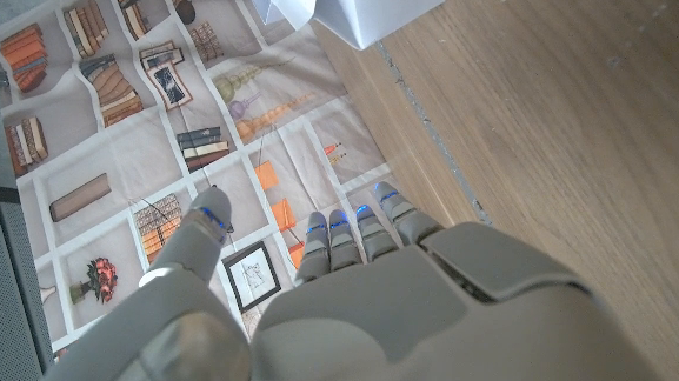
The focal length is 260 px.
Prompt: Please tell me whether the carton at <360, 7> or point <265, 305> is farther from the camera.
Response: Farther: point <265, 305>

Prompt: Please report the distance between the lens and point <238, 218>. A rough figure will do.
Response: 57 cm or so.

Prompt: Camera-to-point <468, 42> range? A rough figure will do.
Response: Somewhere near 21 cm.

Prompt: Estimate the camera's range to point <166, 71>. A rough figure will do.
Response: Approximately 66 cm.

